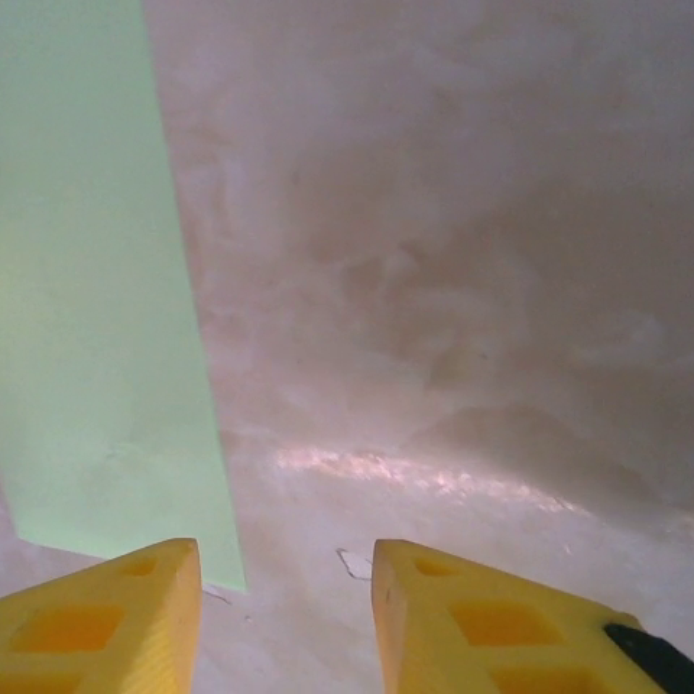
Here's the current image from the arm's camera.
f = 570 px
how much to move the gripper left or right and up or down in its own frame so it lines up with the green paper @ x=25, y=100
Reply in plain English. Shift 65 mm to the left and 68 mm up.
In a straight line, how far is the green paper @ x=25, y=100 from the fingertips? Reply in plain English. I'd put it at 128 mm.
